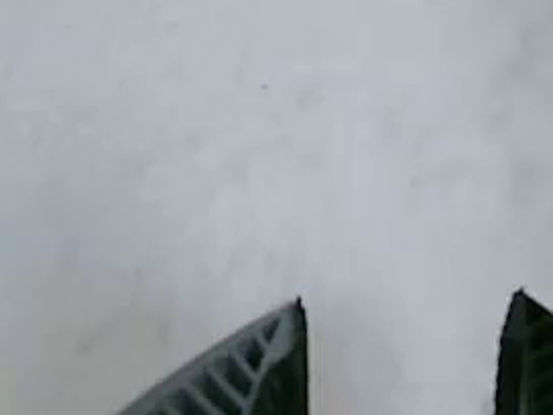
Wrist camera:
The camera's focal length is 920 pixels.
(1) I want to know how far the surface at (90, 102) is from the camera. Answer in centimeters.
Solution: Looks like 23.9 cm.
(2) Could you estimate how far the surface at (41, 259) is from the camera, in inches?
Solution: It's 8.9 in away.
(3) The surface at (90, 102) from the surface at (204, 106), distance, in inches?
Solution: Best guess: 1.3 in.
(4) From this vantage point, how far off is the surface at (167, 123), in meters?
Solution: The depth is 0.228 m.
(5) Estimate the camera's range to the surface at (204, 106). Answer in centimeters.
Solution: About 22.7 cm from the camera.
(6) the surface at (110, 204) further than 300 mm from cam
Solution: no
